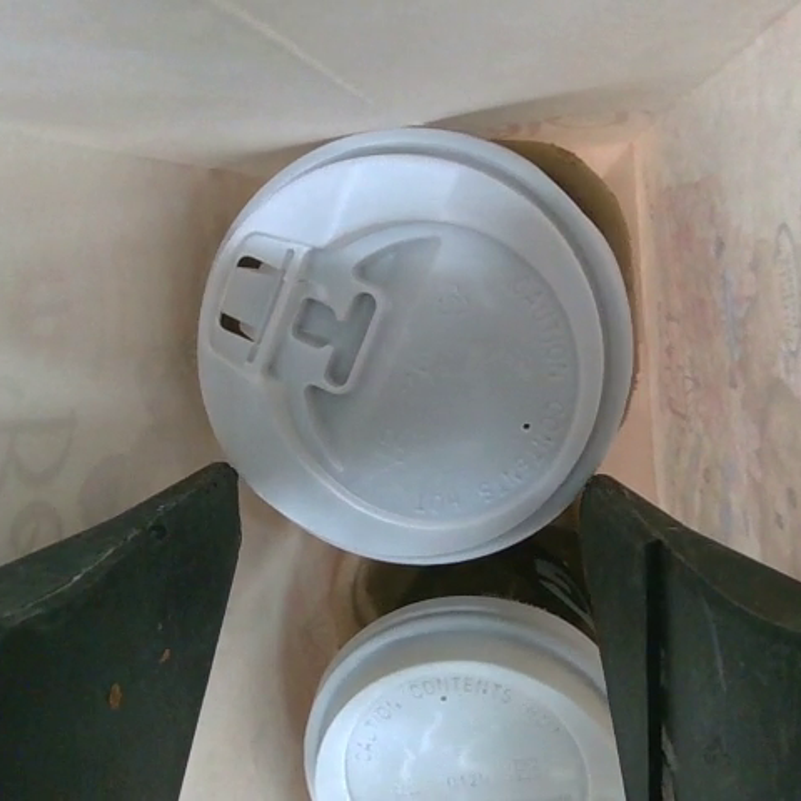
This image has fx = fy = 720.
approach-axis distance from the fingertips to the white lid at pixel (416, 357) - 1.2 centimetres
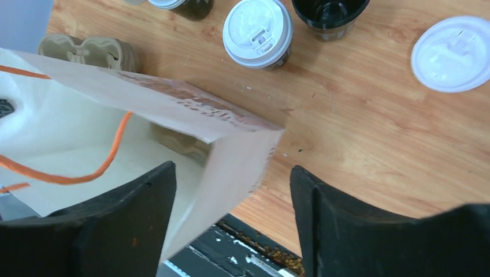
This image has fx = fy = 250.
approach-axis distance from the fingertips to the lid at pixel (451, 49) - 20.8 centimetres
